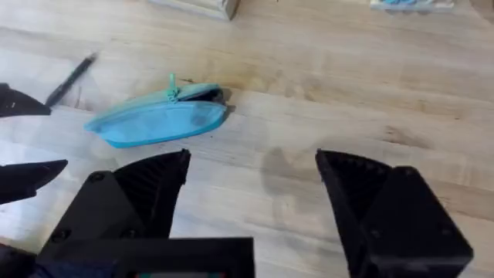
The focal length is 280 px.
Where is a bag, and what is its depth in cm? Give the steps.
Location: (158, 120)
Edges: (84, 126), (220, 96)
Size in the image = √((220 − 84)² + (126 − 96)²) = 139 px
True size ≈ 22.2 cm
Distance from the camera = focal length × true size ÷ size in the image = 280 × 22.2 ÷ 139 = 44.7 cm
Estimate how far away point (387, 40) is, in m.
0.480
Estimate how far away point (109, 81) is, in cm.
54.7
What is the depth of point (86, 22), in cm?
56.4
